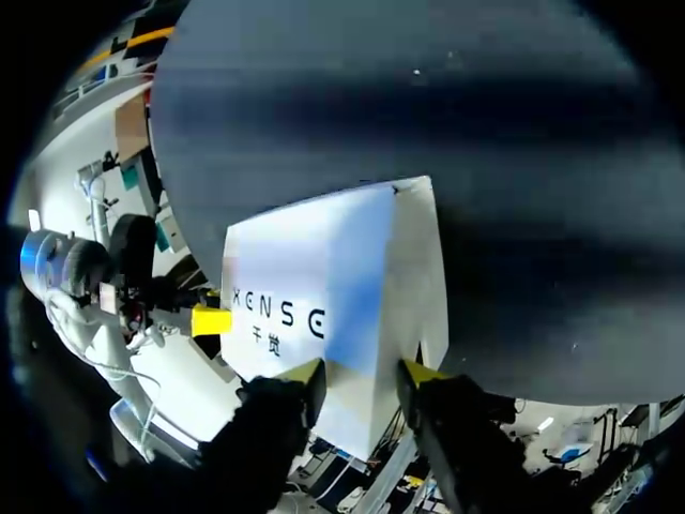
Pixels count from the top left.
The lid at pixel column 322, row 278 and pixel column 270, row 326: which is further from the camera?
Measured from the camera, the farther of the lid at pixel column 322, row 278 and pixel column 270, row 326 is pixel column 270, row 326.
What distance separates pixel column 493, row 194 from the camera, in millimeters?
The distance from the camera to pixel column 493, row 194 is 98 mm.
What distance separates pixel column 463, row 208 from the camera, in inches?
From where the picture was taken, pixel column 463, row 208 is about 4.4 in away.
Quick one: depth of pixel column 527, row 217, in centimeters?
Pixel column 527, row 217 sits 9.2 cm from the camera.
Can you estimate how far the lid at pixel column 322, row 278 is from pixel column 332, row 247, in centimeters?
Straight-line distance, pixel column 332, row 247 to the lid at pixel column 322, row 278: 1.7 cm.
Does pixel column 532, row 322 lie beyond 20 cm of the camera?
No.
